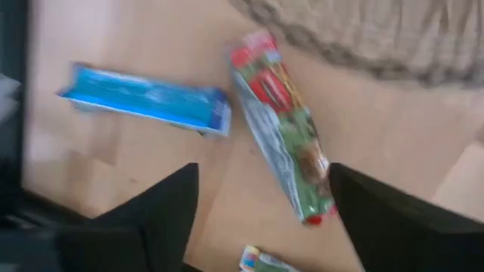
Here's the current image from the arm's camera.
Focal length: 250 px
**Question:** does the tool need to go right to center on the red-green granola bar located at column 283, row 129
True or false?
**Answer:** true

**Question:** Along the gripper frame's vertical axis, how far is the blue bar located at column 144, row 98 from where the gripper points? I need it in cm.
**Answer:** up 2.0 centimeters

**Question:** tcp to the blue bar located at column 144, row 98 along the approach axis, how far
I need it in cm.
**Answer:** 6.7 centimeters

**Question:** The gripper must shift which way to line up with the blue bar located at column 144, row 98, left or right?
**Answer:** left

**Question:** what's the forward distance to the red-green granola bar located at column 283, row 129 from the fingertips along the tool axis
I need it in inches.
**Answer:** 1.9 inches

